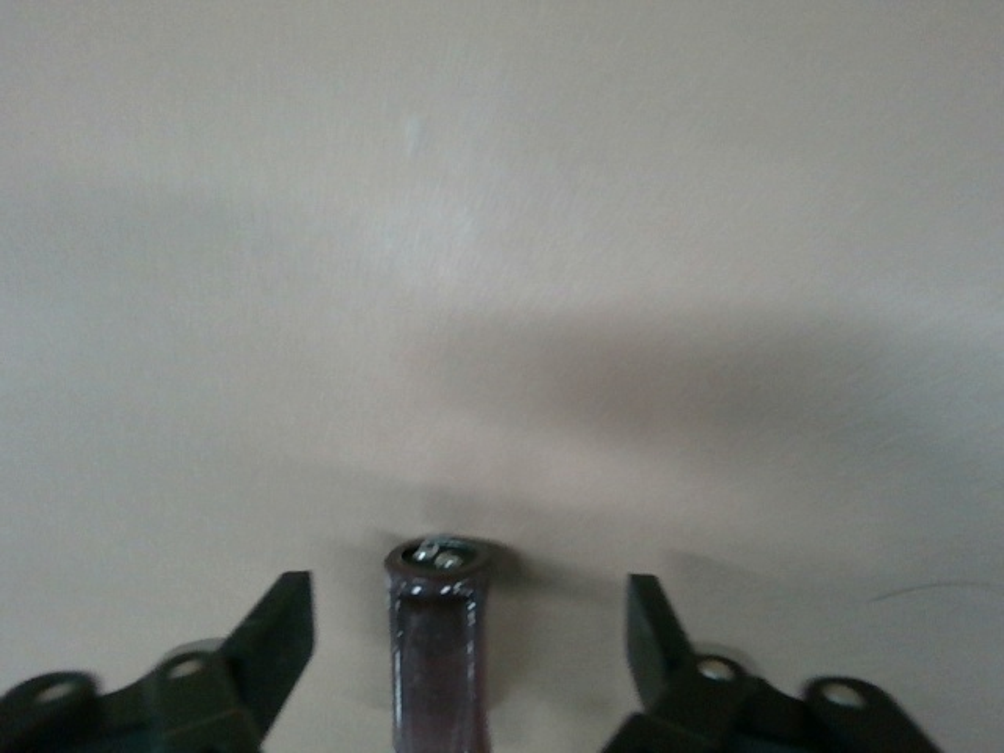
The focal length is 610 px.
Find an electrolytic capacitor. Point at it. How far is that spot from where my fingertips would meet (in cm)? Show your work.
Where the fingertips would meet: pixel (468, 613), depth ≈ 16.4 cm
Electrolytic capacitor: pixel (436, 573), depth ≈ 16.1 cm
Ahead = object depth − fingertip depth = 16.1 − 16.4 = -0.3 cm
Right of the fingertips ≈ -0.8 cm
Down from the fingertips ≈ -1.2 cm
Straight-line distance = √(ahead² + right² + down²) = √((-0.3)² + (-0.8)² + (-1.2)²) = 1.5 cm
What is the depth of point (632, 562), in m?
0.175
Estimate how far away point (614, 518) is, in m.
0.174
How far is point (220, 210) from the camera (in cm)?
18.5
